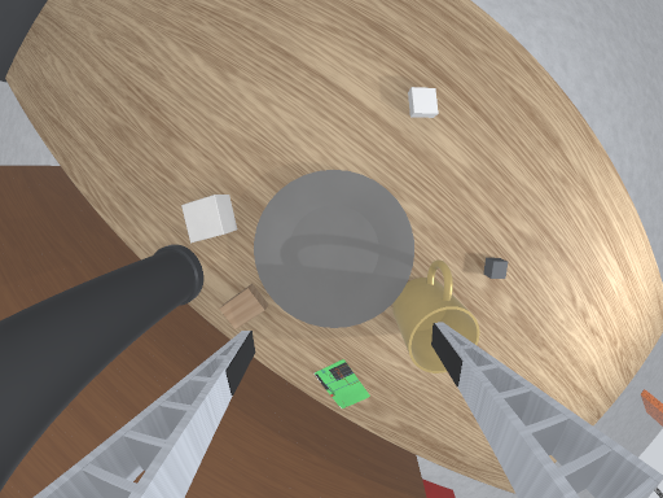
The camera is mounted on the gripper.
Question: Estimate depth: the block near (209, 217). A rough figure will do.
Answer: Approximately 13 in.

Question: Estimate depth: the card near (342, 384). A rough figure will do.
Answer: Approximately 17 in.

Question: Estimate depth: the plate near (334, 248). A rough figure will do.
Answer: Approximately 15 in.

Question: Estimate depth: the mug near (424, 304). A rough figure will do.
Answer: Approximately 12 in.

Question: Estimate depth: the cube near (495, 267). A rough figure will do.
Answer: Approximately 14 in.

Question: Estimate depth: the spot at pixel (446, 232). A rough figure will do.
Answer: Approximately 15 in.

